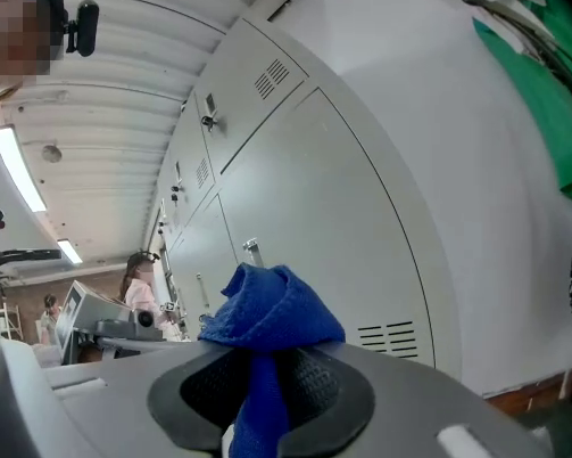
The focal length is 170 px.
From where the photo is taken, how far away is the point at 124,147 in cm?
133.7

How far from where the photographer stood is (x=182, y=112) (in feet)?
1.81

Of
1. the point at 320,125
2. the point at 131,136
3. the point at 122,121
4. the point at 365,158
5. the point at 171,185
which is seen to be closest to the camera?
the point at 365,158

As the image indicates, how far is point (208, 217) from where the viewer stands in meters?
0.42

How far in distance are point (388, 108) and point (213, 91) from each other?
0.46 metres

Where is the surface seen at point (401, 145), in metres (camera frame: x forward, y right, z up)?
(0.160, 0.124, 0.089)

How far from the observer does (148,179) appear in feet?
6.36

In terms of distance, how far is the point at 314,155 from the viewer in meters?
0.23

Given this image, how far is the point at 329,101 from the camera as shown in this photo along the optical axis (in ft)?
0.67

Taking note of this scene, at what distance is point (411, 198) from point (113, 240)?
15.018ft

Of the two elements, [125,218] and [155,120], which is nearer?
[155,120]

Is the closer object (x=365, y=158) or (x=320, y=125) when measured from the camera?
(x=365, y=158)

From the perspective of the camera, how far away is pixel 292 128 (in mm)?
244

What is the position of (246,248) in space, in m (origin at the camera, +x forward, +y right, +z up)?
(0.325, -0.077, -0.039)

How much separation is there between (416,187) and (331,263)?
5.17 inches

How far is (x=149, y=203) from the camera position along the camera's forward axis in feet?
7.81

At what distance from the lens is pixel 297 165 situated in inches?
9.62

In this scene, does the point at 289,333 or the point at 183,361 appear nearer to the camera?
the point at 183,361

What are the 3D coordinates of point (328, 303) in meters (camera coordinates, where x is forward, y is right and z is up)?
(0.223, 0.060, -0.101)

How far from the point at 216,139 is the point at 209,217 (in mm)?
196

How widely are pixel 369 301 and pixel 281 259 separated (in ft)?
0.46

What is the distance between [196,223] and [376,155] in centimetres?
47.5

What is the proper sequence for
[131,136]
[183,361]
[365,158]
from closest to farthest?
[183,361] < [365,158] < [131,136]
